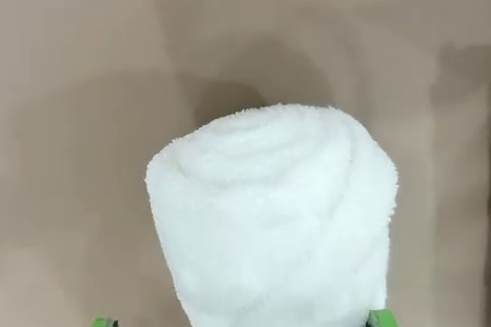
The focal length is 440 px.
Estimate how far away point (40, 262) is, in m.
0.18
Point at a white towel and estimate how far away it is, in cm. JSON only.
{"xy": [273, 200], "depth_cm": 12.0}
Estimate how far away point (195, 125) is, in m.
0.18
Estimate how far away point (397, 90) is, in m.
0.19
